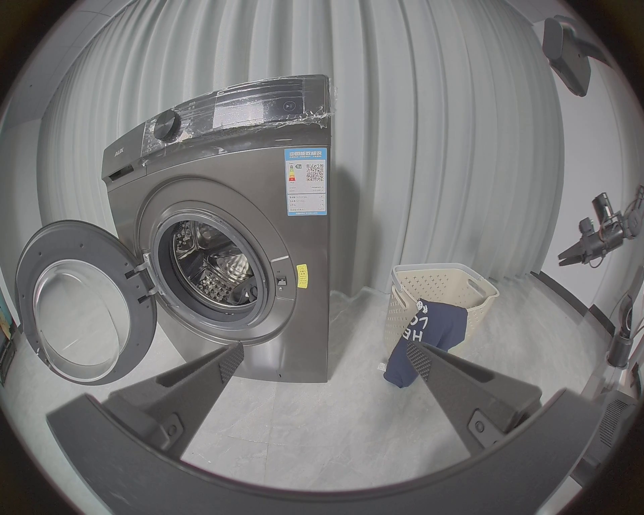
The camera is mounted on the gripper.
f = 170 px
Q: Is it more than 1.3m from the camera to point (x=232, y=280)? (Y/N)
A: N
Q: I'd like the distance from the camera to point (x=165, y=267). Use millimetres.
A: 370mm
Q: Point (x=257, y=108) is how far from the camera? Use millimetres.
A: 207mm
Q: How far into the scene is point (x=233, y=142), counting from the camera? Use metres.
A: 0.232m
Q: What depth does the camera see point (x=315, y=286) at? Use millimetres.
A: 352mm
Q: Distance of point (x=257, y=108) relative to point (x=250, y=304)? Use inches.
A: 18.3in
